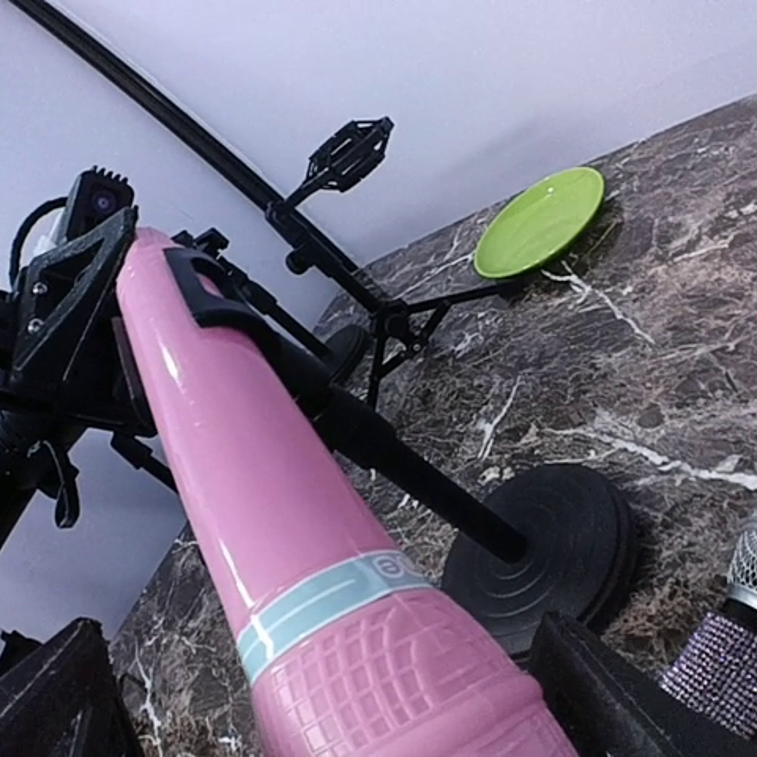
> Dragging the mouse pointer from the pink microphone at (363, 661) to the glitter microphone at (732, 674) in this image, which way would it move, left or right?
right
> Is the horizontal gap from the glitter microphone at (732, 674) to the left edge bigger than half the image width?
yes
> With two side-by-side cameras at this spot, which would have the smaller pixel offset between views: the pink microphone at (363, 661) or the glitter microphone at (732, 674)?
the glitter microphone
